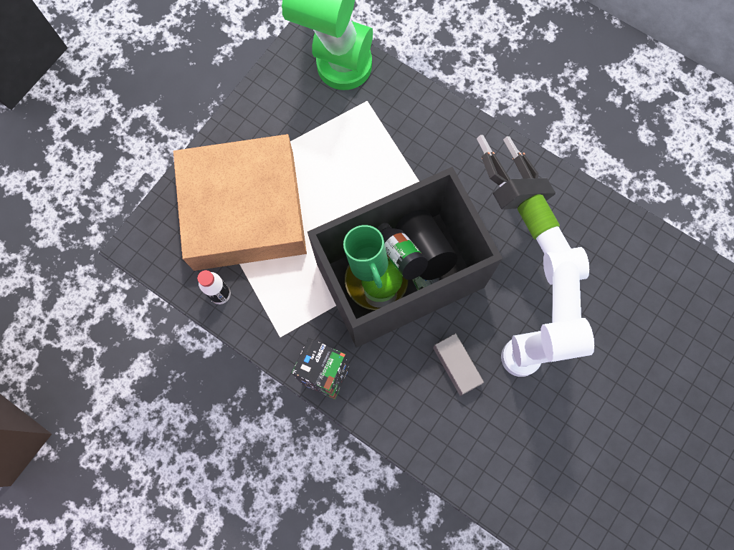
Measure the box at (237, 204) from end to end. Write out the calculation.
Real size ≈ 25.5 cm
Edges: (228, 142), (246, 262)
Apparent size = sqrt((246 - 228)^2 + (262 - 142)^2) = 121 px
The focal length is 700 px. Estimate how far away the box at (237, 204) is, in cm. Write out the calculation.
Distance = focal length * real size / apparent size = 700 * 25.5 / 121 = 147.5 cm
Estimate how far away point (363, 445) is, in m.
2.263
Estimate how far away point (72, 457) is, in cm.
226.4
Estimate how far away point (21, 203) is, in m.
2.494
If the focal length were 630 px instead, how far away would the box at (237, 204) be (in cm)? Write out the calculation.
Distance = focal length * real size / apparent size = 630 * 25.5 / 121 = 132.8 cm
